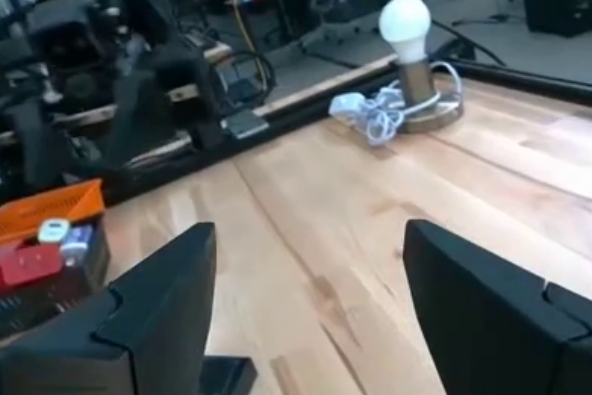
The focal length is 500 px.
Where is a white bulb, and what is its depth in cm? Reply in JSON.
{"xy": [403, 21], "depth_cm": 58.2}
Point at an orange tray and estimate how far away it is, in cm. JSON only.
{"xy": [84, 195], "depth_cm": 62.9}
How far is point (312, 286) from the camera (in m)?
0.40
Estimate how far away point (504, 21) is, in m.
3.83
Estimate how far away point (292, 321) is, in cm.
36.6
